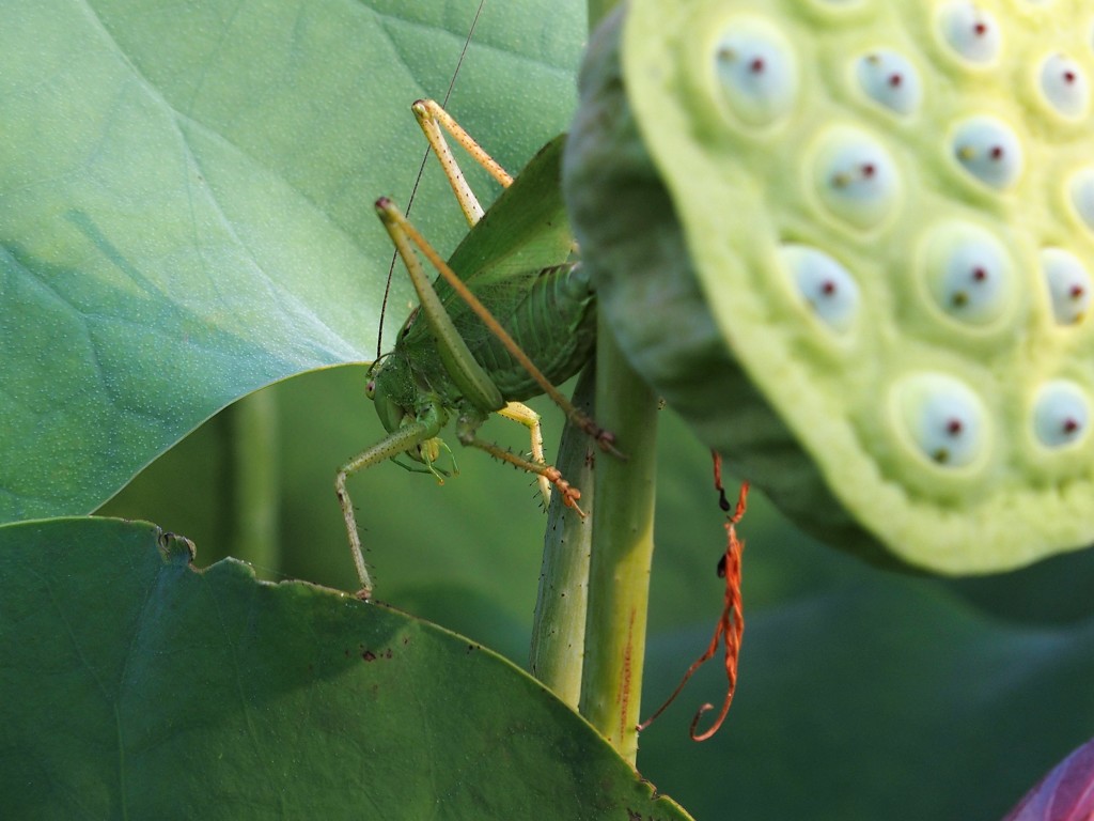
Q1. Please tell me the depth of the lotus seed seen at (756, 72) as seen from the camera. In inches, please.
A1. 5.6 inches

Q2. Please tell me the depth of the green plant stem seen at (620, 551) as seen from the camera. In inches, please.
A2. 6.5 inches

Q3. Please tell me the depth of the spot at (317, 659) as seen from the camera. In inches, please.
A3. 7.4 inches

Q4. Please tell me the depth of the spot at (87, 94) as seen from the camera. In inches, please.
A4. 9.2 inches

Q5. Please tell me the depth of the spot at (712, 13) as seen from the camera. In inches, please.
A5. 5.6 inches

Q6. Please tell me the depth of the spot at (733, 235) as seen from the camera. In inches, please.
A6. 5.5 inches

